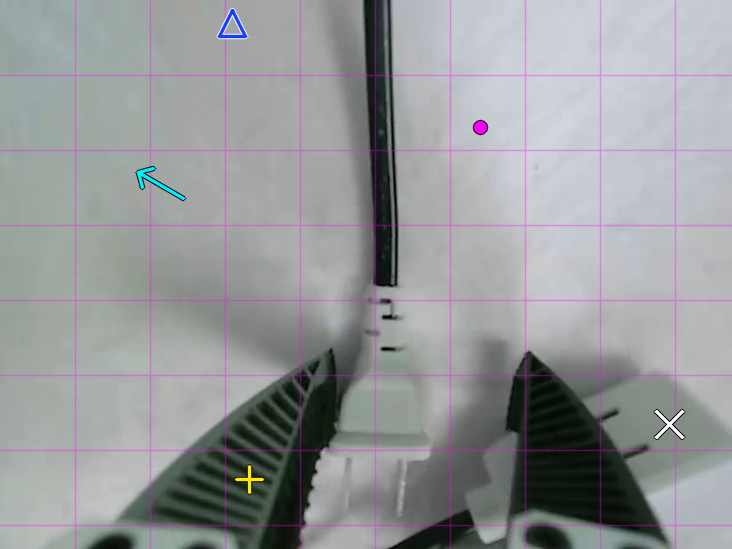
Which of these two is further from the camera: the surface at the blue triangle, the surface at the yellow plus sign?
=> the surface at the blue triangle
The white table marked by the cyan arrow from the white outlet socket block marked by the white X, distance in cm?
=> 13.2 centimeters
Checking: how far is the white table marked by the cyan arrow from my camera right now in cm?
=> 11.5 centimeters
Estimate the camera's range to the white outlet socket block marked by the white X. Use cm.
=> 11.7 centimeters
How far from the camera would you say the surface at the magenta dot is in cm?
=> 11.8 centimeters
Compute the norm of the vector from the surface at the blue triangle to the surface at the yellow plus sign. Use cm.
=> 9.1 centimeters
